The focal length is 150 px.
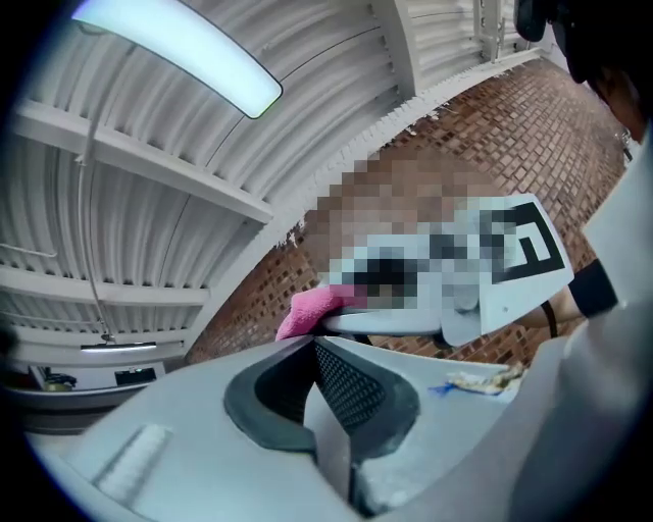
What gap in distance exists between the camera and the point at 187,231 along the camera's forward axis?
39.73 inches

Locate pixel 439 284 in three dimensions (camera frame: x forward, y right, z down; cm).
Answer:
(9.9, 8.2, 1.7)

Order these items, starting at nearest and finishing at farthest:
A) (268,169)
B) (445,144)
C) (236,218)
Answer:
(445,144)
(268,169)
(236,218)

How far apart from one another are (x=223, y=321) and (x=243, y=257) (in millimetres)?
733

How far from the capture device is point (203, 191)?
2.476 ft

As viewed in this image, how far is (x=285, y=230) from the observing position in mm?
1115

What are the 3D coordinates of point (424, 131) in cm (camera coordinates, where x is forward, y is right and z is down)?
(75.1, 65.4, -89.0)

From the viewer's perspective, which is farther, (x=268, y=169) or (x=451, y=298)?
(x=268, y=169)

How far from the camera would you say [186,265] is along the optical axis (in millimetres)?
1252

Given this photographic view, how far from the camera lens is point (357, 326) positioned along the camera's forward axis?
0.115 m

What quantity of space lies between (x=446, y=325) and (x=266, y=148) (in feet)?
4.123

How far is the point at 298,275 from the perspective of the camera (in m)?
1.003

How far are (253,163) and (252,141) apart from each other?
0.532 ft

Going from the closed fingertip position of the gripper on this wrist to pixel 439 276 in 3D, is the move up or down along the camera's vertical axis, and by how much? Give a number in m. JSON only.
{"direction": "up", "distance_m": 0.043}

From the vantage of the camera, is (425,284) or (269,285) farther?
(269,285)

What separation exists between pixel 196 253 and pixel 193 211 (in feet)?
1.628

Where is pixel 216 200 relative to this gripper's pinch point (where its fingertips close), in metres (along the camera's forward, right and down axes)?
(0.745, -0.744, -0.465)

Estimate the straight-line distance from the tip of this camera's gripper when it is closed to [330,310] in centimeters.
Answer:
2.1

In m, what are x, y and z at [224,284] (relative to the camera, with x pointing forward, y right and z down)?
(1.425, -1.070, 0.236)

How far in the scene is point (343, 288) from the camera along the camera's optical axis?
13.2 cm

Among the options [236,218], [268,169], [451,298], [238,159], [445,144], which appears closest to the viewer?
[451,298]

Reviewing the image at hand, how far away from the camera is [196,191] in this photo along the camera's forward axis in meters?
0.723

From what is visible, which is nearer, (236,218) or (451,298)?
(451,298)

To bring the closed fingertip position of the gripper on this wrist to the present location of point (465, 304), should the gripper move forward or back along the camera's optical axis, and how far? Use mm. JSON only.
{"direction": "back", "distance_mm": 25}

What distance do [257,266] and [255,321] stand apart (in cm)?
45.2

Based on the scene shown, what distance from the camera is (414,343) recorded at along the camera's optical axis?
647 mm

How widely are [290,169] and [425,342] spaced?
1466 mm
